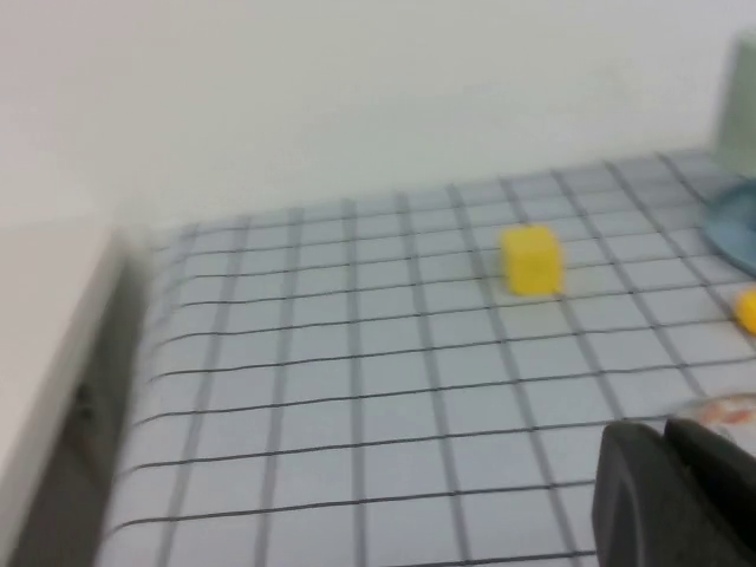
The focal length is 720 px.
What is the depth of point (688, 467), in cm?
9.8
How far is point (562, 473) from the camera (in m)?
0.377
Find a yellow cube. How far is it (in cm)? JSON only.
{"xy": [532, 254], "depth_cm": 50.0}
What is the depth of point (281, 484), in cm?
39.3
